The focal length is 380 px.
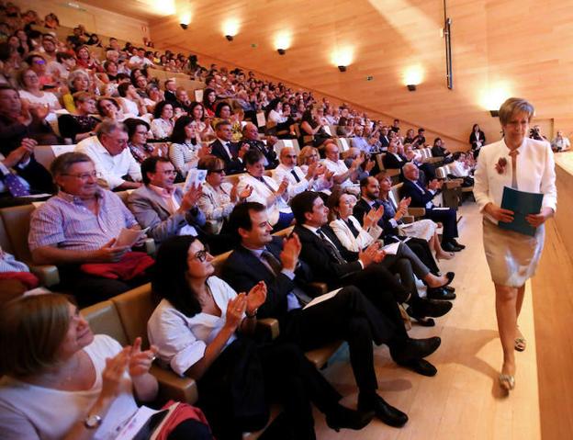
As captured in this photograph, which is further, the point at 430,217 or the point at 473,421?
the point at 430,217

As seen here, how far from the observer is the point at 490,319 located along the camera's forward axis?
6.94 feet

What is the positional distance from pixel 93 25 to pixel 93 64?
19.4 feet

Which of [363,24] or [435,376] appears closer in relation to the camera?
[435,376]

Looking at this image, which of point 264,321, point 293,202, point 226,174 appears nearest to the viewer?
point 264,321

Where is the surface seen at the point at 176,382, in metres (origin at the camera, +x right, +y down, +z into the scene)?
(-0.31, 0.46, 1.07)

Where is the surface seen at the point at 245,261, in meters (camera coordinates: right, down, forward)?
(-0.17, 0.17, 1.57)

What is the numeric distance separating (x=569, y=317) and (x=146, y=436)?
1928mm

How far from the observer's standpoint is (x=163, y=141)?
12.1ft

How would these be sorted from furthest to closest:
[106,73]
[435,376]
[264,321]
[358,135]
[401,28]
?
1. [401,28]
2. [358,135]
3. [106,73]
4. [435,376]
5. [264,321]

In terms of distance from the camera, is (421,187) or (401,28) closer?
(421,187)

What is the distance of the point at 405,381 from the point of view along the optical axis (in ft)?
5.39

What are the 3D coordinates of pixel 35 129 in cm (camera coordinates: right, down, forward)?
(-179, -64, 268)

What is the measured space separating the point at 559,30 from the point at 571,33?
20 cm

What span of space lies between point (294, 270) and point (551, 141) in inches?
292

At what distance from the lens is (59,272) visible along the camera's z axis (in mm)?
1600

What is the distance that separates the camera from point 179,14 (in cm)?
1102

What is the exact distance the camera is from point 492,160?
62.4 inches

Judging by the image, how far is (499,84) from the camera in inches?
296

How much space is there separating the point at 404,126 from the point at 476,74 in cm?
172

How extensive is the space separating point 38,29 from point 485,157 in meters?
7.21

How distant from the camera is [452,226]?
3.38 metres

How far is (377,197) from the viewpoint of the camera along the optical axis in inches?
112
